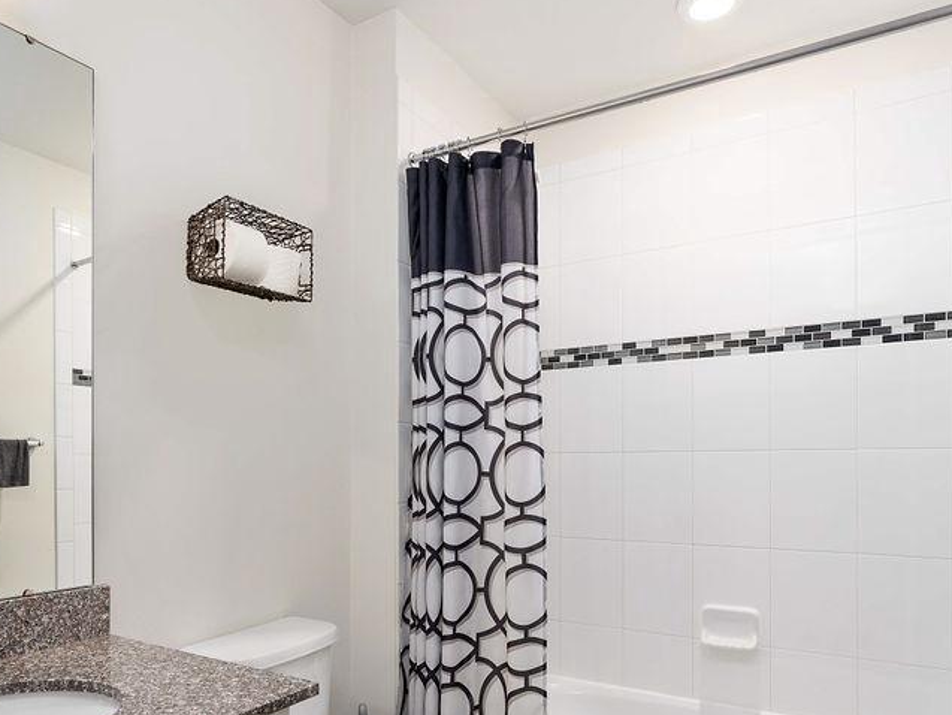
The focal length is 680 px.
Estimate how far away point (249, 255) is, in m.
1.55
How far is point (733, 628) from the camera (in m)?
2.17
